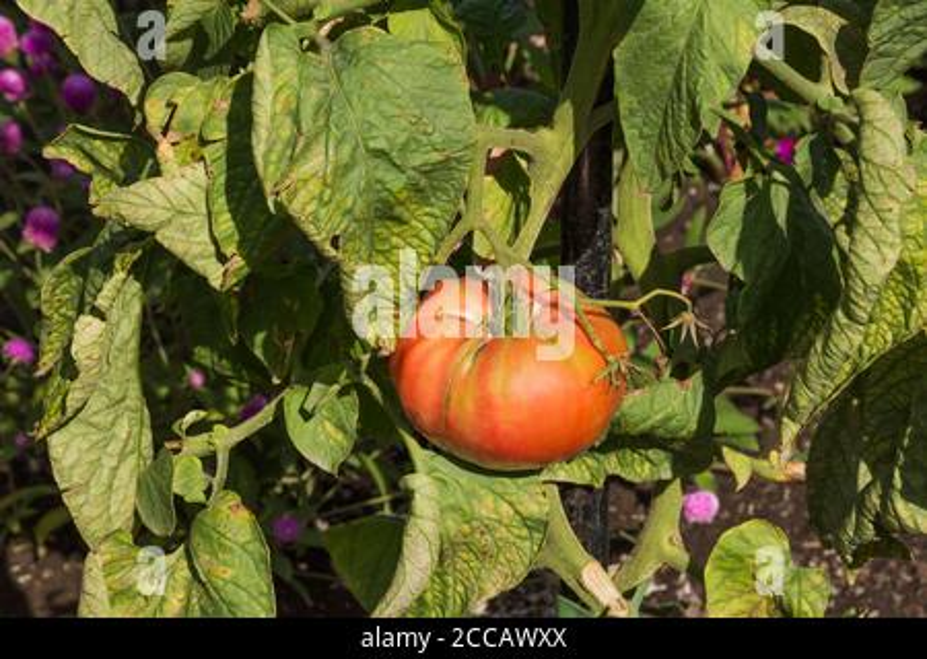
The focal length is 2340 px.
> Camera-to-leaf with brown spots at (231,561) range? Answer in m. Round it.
1.06 meters.
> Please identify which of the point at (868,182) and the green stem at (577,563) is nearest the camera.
The point at (868,182).
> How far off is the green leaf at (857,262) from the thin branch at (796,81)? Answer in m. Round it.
0.12 meters.
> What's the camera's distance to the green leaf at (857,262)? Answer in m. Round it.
0.92 meters.
